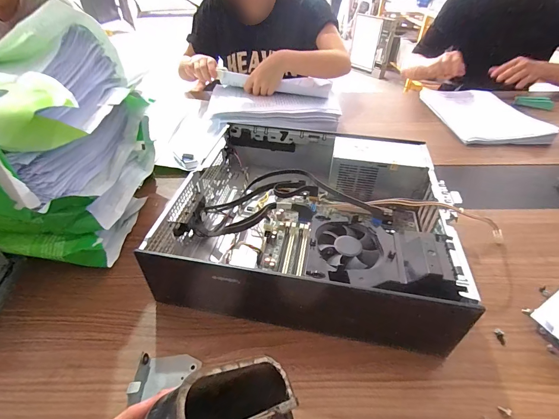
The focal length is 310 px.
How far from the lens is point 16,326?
0.387m

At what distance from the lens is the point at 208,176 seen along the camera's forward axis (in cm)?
54.2

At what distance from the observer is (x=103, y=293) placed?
1.364ft

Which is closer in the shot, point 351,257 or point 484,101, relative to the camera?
point 351,257

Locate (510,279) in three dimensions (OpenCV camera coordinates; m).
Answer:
(0.332, 0.100, 0.447)

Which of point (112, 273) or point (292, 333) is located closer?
point (292, 333)

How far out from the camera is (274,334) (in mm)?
378

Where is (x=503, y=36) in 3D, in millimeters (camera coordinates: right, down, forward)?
(866, -673, 1199)

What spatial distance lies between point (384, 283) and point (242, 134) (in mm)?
396

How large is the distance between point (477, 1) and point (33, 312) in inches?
63.55

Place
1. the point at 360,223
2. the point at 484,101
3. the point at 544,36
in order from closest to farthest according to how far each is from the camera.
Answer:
the point at 360,223
the point at 484,101
the point at 544,36

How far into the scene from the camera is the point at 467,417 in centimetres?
31.5

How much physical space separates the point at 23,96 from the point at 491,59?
5.038ft

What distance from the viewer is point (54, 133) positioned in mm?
360

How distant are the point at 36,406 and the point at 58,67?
412 millimetres

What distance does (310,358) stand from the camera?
357mm

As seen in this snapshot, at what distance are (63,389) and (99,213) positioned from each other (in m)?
0.217

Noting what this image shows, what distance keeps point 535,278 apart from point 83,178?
2.159ft

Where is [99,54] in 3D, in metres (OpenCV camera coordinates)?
(-0.275, -0.235, 0.458)

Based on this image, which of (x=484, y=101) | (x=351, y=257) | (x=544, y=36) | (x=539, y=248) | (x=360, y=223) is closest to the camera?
(x=351, y=257)

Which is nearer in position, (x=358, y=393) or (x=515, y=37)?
(x=358, y=393)

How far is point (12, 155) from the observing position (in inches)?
13.15

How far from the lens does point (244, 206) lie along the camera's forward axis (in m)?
0.552
